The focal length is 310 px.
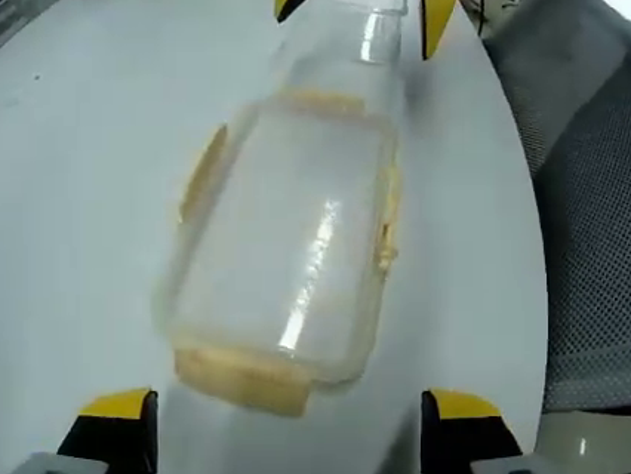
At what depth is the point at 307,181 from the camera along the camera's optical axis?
18.5 centimetres

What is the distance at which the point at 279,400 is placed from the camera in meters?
0.128

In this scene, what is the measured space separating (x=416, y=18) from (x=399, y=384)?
0.417 meters

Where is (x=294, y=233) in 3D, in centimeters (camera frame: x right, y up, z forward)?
(-1.2, 0.2, 16.8)

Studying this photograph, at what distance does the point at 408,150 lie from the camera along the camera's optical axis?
0.660 feet

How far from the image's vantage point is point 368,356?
0.140 m

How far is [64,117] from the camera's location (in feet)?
0.724

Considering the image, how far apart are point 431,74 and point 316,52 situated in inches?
4.33

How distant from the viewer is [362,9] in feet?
1.061

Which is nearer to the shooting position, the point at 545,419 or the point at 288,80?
the point at 545,419

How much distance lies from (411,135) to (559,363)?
0.184m

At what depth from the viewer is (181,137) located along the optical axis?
20.1 cm

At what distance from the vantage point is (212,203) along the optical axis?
0.176 meters

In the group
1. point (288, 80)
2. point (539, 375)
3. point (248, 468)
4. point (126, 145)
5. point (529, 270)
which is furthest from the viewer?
point (288, 80)

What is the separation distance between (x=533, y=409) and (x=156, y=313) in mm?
214

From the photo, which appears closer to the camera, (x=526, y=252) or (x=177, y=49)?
(x=526, y=252)

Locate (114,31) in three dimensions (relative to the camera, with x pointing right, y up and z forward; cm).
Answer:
(-28.6, 30.3, 31.3)

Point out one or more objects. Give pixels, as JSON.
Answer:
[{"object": "white table", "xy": [28, 185]}, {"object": "clear plastic container", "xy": [282, 245]}]
